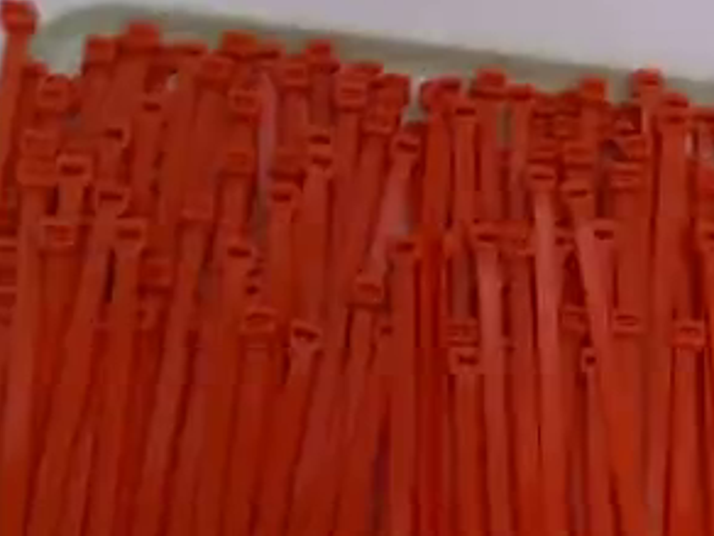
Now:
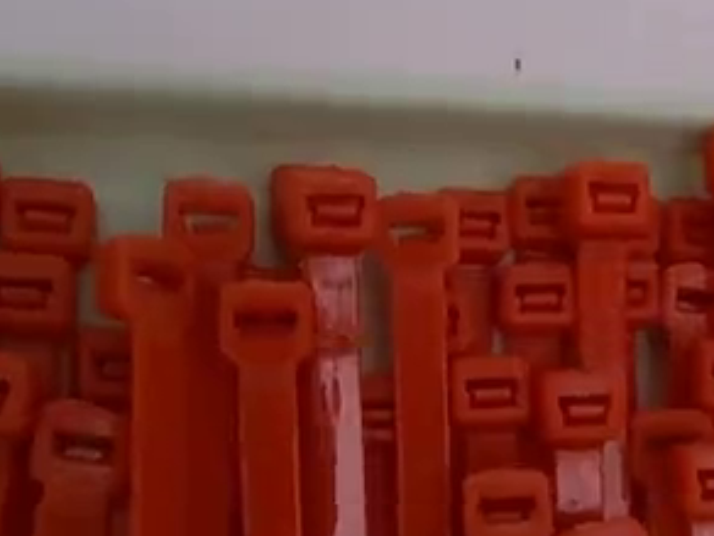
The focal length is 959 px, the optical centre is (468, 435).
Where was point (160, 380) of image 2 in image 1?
[435, 125]
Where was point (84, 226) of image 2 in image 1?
[408, 87]
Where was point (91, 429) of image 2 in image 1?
[411, 140]
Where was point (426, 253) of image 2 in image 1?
[525, 101]
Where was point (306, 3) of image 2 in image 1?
[484, 34]
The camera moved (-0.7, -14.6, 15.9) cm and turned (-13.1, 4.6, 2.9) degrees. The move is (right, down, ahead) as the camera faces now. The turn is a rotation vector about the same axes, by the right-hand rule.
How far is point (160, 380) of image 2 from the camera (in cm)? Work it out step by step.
Same point in image 1: (435, 125)
Lens distortion: small
With the camera's turn undone = (435, 125) rotated by (13.1, -4.6, -2.9) degrees = (326, -140)
Parallax in y = -140 - 380 = -520 px
Pixels from centre = -140 - 435 = -575 px
Depth = (focal length × move down - pixels from centre × move ahead) / parallax = (959 × (-14.6) - (-575) × 15.9) / (-520) = (-14001.4 - (-9142.5)) / (-520) = -4858.9 / (-520) = 9.3 cm
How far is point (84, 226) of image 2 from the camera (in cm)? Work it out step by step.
Same point in image 1: (408, 87)
Lens distortion: small
With the camera's turn undone = (408, 87) rotated by (13.1, -4.6, -2.9) degrees = (292, -188)
Parallax in y = -188 - 226 = -414 px
Pixels from centre = -188 - 435 = -623 px
Depth = (focal length × move down - pixels from centre × move ahead) / parallax = (959 × (-14.6) - (-623) × 15.9) / (-414) = (-14001.4 - (-9905.7)) / (-414) = -4095.7 / (-414) = 9.9 cm
